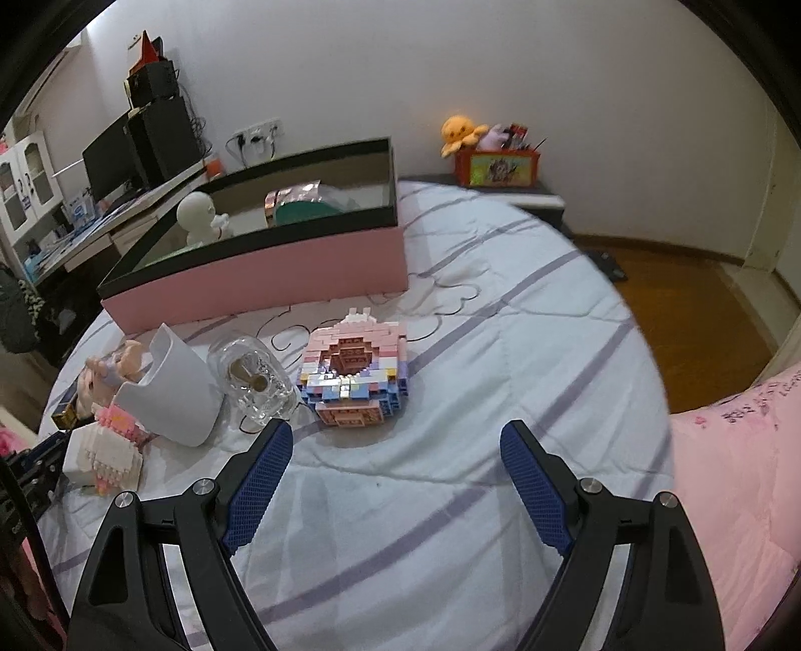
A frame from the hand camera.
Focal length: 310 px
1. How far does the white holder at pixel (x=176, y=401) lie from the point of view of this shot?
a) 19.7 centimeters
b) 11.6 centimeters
b) 11.6 centimeters
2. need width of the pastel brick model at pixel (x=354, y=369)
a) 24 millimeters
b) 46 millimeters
b) 46 millimeters
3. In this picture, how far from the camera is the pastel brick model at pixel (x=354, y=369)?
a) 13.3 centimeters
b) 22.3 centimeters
a) 13.3 centimeters
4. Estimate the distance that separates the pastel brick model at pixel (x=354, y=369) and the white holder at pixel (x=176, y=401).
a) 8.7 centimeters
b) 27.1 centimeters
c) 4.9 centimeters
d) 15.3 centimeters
a) 8.7 centimeters
